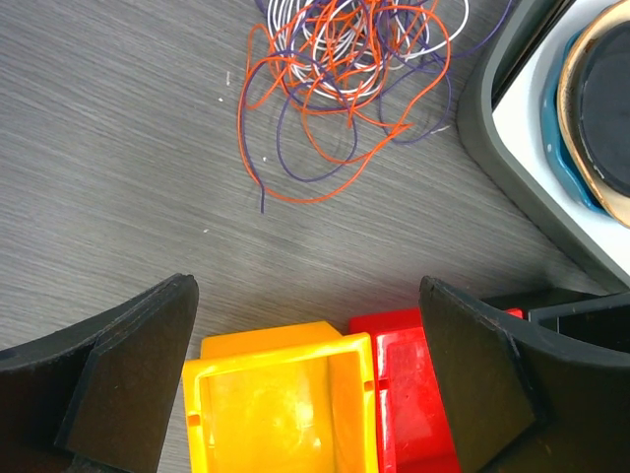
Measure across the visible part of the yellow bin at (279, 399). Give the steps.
Physical span ≈ 11.8 cm
Edge pixels: (185, 404), (374, 396)
Apparent span = √((374 − 185)² + (404 − 396)²) = 189 px
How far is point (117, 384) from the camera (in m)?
0.090
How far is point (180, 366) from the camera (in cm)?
13.2
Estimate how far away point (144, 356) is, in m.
0.104
